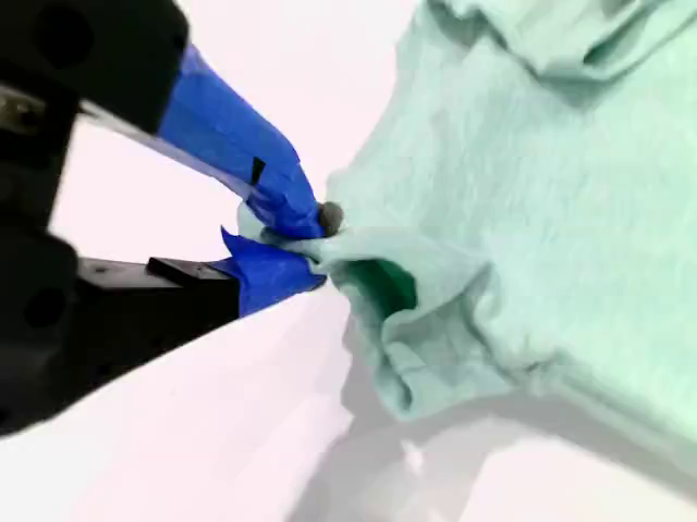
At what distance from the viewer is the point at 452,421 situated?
0.463 feet

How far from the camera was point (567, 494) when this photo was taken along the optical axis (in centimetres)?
11.4

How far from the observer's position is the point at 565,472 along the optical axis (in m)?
0.117

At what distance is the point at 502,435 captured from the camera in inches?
5.15

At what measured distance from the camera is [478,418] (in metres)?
0.136

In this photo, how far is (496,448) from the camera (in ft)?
0.426

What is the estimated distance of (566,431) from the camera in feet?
0.399
